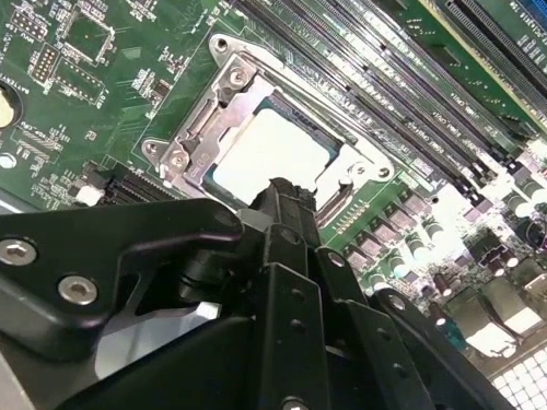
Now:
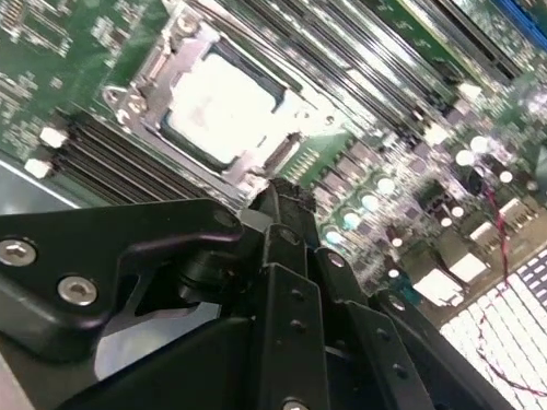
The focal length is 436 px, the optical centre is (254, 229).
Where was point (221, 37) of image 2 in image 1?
[274, 90]
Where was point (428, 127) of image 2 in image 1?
[491, 183]
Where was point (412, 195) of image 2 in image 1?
[464, 243]
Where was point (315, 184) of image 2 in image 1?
[364, 234]
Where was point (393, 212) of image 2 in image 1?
[442, 260]
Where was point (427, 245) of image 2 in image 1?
[474, 291]
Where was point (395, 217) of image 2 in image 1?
[444, 264]
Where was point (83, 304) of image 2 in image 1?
on the gripper
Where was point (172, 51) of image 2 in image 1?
[220, 105]
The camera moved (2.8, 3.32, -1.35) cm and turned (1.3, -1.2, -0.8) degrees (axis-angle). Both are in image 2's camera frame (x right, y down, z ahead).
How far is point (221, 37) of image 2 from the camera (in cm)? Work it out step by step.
Same point in image 1: (274, 90)
Lens distortion: small
Without the rotation = (274, 90) rotated by (-1.3, 1.2, 0.8) degrees = (285, 101)
Shift in x = 285 - 221 = 64 px
Pixels from centre = 285 - 254 = 31 px
Depth = (focal length · move right - pixels from centre · move ahead) / shift = (436 · 2.8 - 31 · (-1.35)) / 64 = (1220.8 - (-41.85)) / 64 = 1262.65 / 64 = 19.7 cm
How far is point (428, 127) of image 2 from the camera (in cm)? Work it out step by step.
Same point in image 1: (491, 183)
Lens distortion: small
Without the rotation = (491, 183) rotated by (-1.3, 1.2, 0.8) degrees = (503, 196)
Shift in x = 503 - 428 = 75 px
Pixels from centre = 503 - 254 = 249 px
Depth = (focal length · move right - pixels from centre · move ahead) / shift = (436 · 2.8 - 249 · (-1.35)) / 75 = (1220.8 - (-336.15)) / 75 = 1556.95 / 75 = 20.8 cm
